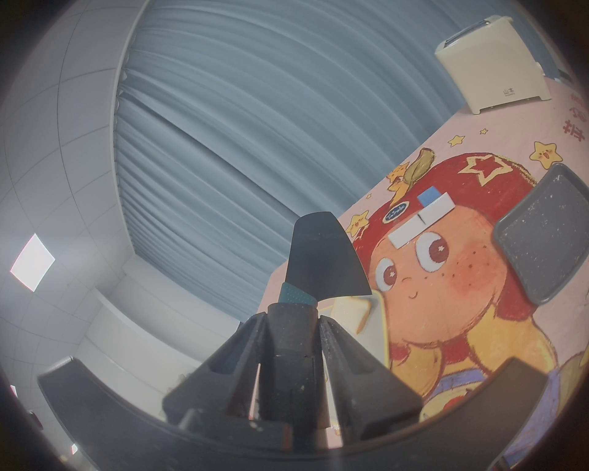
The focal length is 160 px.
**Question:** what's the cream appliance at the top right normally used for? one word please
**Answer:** toasting

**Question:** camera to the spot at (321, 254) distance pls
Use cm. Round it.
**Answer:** 12 centimetres.

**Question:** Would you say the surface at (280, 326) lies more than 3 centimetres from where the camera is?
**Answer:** Yes.

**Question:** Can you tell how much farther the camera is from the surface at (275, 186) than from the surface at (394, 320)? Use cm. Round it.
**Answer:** 82 centimetres.

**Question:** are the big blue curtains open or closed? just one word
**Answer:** closed

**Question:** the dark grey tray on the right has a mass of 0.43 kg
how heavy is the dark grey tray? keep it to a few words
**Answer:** 0.43 kg

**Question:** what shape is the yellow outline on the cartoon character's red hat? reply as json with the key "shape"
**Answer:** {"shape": "star"}

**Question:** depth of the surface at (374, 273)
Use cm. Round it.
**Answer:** 26 centimetres.

